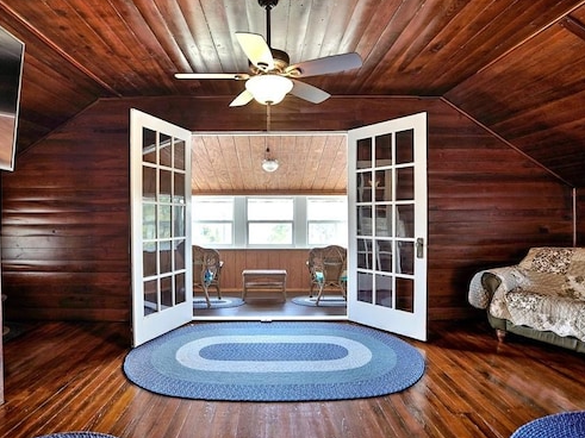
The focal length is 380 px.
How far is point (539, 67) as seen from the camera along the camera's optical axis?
307 centimetres

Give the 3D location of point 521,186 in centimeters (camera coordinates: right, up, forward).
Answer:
(244, 35, 422)

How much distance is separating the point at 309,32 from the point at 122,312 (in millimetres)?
3313

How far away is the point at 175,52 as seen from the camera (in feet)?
9.70

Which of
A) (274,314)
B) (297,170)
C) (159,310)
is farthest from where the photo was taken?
(297,170)

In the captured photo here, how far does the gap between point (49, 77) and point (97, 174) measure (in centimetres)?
107

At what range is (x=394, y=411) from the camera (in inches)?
90.4

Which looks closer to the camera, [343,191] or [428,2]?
[428,2]

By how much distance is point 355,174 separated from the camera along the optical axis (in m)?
4.11

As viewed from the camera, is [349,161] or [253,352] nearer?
[253,352]

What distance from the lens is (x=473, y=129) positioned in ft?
13.6

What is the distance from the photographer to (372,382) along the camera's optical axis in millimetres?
2640

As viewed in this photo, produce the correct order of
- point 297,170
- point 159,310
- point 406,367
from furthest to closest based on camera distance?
point 297,170 → point 159,310 → point 406,367

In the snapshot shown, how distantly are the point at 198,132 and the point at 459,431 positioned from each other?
11.4ft

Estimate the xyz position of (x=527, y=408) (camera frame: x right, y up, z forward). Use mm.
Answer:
(1414, -1153, 2372)

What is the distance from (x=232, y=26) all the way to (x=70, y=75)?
1.72 metres

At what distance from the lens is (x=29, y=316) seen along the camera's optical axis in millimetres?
3955

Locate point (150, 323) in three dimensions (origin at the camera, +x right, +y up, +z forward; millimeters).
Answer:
(-1318, -966, 3382)

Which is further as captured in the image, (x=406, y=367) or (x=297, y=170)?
(x=297, y=170)

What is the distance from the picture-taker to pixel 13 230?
3943 millimetres

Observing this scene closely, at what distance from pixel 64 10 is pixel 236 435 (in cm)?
275

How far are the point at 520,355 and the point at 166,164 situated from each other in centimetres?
360

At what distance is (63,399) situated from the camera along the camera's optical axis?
2299 millimetres
